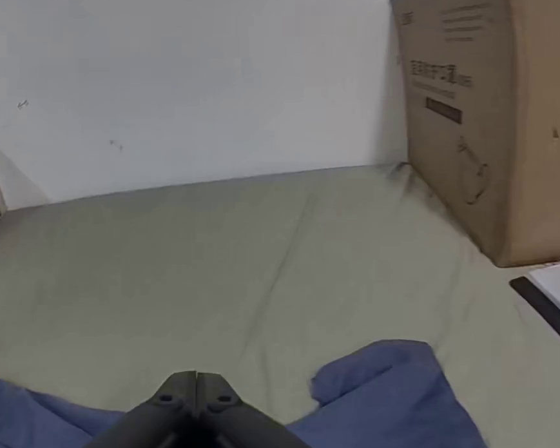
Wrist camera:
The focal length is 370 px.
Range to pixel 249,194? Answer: 0.983 meters
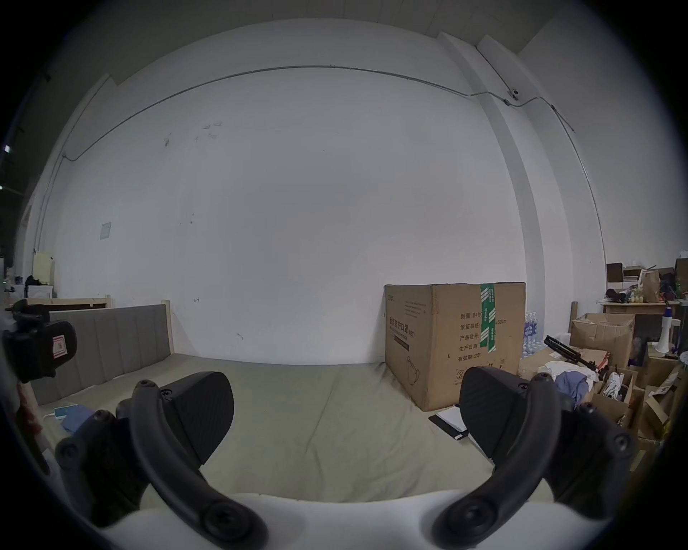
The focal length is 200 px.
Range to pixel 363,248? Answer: 1.277 meters
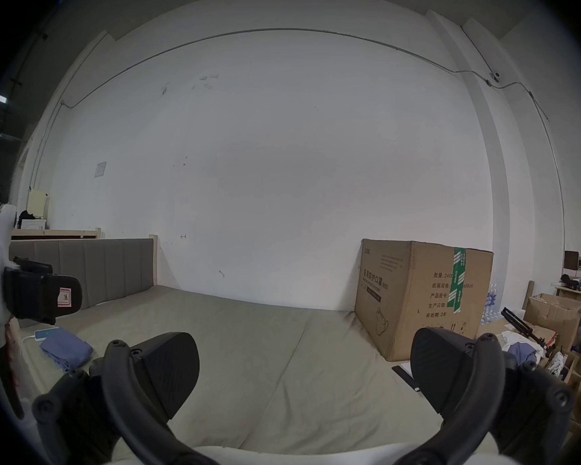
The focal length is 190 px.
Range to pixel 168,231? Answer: 1.271 meters
